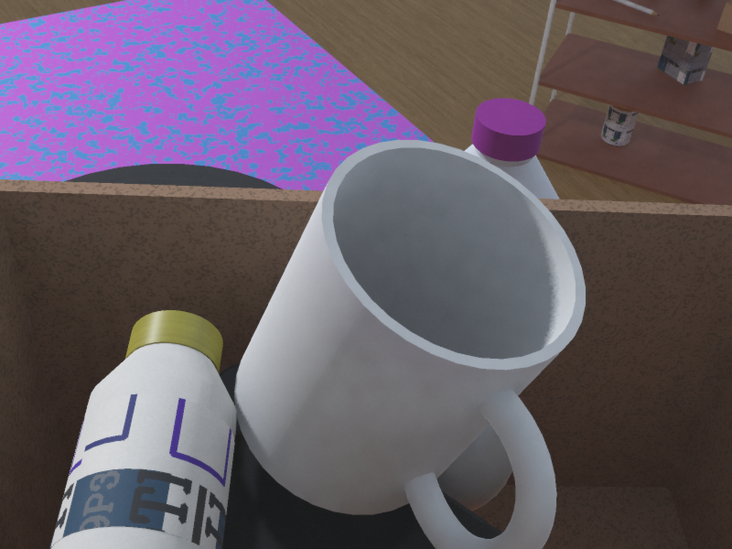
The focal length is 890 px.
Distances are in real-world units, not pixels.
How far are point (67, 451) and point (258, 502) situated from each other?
14.5cm

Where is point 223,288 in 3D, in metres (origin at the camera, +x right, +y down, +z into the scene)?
(-0.054, 0.005, 0.337)

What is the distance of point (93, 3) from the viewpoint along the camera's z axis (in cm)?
270.7

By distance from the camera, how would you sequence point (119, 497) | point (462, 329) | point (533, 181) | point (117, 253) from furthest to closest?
point (533, 181)
point (117, 253)
point (462, 329)
point (119, 497)

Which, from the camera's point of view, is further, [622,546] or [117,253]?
[622,546]

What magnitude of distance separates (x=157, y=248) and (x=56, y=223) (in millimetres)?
36

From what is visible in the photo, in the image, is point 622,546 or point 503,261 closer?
point 503,261

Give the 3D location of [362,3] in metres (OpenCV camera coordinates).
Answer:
(-0.010, -0.868, 2.831)

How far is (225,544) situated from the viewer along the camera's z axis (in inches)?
11.29

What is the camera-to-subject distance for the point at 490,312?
0.909ft

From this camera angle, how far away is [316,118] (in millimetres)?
676

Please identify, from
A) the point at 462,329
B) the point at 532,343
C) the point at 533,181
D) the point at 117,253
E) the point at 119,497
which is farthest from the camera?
the point at 533,181

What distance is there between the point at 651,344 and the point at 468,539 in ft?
0.521

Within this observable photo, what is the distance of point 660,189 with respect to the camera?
2141 millimetres

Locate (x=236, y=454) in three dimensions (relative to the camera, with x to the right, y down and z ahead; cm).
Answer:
(-4.5, 6.2, 30.6)

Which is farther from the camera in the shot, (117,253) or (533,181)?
(533,181)

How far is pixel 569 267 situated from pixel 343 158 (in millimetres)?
410

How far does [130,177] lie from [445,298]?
342 mm

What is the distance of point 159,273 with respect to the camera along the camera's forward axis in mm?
331

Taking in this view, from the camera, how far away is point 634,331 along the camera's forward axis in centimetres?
36.0

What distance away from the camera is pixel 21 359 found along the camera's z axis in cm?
33.6

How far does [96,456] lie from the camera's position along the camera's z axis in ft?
0.787
